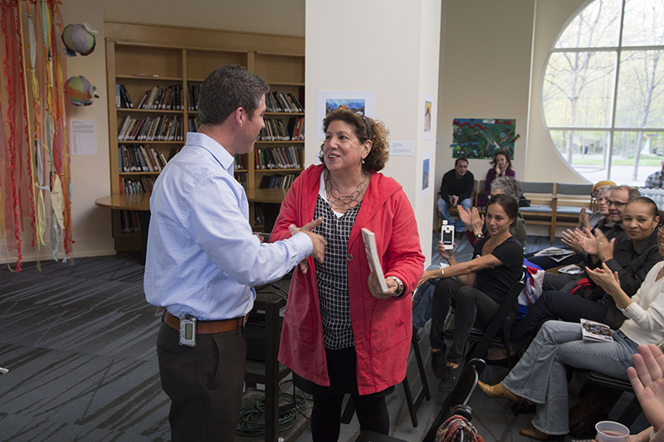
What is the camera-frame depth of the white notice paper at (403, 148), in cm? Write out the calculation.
Edges: (389, 148), (414, 148)
Physical size parallel to the image plane ≈ 17.1 cm
Apparent size = 414 - 389 = 25 px
Focal length ≈ 510 px
Distance from the camera = focal length × physical size / apparent size = 510 × 17.1 / 25 = 348.8 cm
